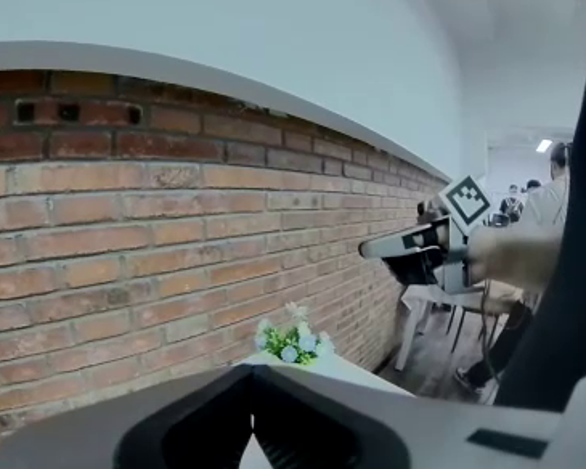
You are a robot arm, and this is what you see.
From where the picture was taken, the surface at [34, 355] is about 26 centimetres away.
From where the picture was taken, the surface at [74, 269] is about 32 centimetres away.
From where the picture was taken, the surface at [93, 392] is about 35 centimetres away.
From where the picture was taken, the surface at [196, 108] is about 47 centimetres away.
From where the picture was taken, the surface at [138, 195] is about 40 centimetres away.
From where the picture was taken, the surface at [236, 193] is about 57 centimetres away.
